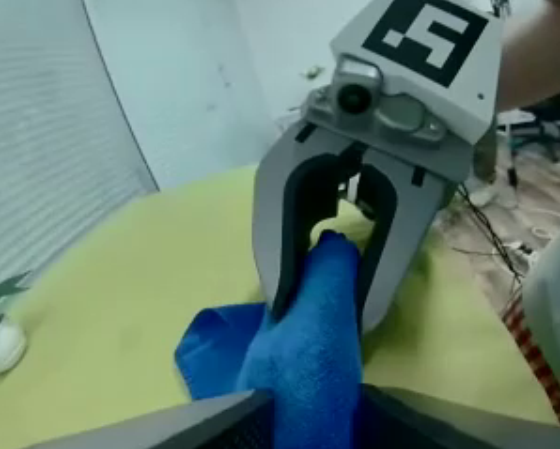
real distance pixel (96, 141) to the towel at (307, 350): 76.1 centimeters
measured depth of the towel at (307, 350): 10.8 centimeters
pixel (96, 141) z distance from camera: 64.6 centimeters
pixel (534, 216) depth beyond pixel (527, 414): 120.2 centimeters
